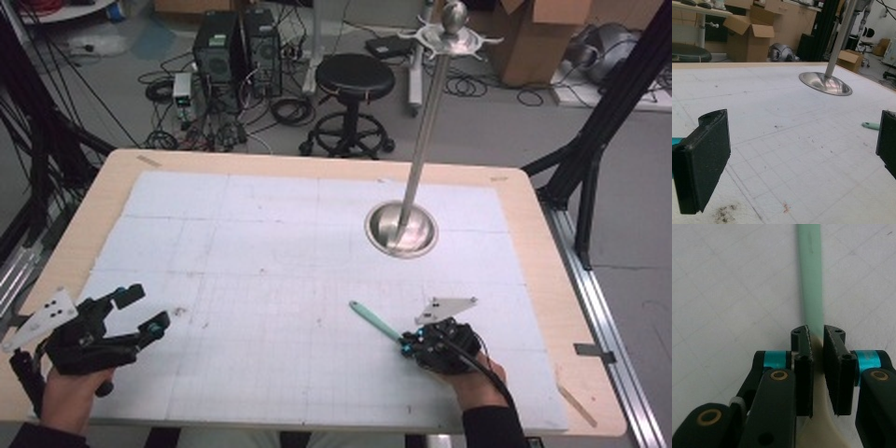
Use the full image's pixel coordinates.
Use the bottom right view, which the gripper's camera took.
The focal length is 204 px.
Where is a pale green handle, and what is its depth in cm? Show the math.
Position in the image: (811, 280)
Endpoints: (799, 282), (822, 281)
Size in the image = sqrt((822 - 799)^2 + (282 - 281)^2) = 23 px
True size: about 1.4 cm
Distance from the camera = focal length * true size / size in the image = 204 * 1.4 / 23 = 12.4 cm
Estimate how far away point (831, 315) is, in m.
0.12
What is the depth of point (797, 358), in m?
0.07
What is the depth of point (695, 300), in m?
0.12
